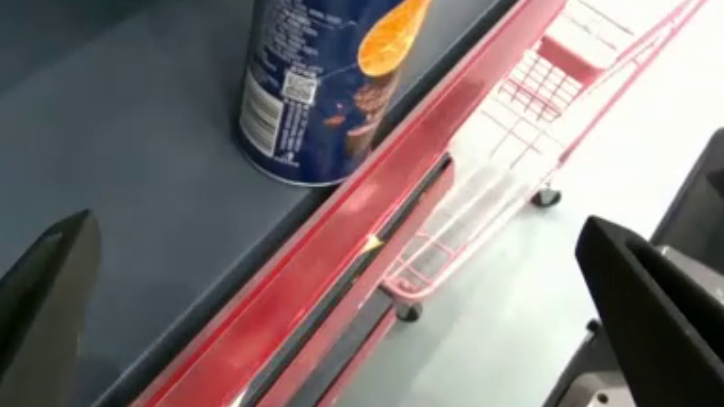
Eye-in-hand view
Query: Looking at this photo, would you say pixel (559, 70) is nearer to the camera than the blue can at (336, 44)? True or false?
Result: False.
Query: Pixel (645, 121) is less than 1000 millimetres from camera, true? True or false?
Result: False.
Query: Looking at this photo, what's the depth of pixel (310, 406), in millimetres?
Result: ~1086 millimetres.
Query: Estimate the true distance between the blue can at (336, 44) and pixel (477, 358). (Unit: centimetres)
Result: ~129.0 centimetres.
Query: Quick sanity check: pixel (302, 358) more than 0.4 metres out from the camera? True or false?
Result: True.
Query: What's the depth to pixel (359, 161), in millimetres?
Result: ~288 millimetres.
